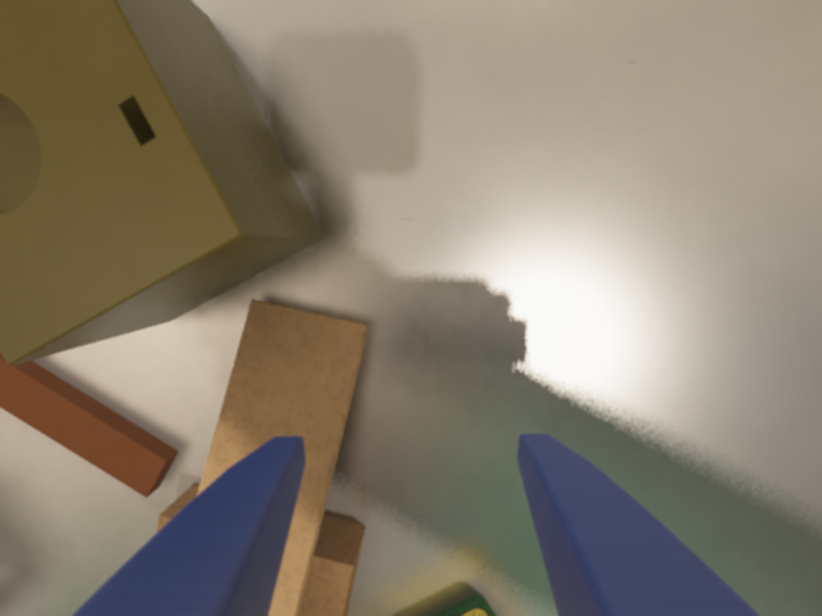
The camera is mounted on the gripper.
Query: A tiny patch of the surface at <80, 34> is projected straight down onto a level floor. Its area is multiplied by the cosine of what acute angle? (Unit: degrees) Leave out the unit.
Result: 0
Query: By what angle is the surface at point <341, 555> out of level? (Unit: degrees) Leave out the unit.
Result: 90
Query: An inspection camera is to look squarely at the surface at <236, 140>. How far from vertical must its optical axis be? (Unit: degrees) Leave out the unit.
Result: 90
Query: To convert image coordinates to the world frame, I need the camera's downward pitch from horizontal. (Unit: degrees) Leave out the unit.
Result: 80
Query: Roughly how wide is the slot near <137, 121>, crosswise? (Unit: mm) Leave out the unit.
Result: 4
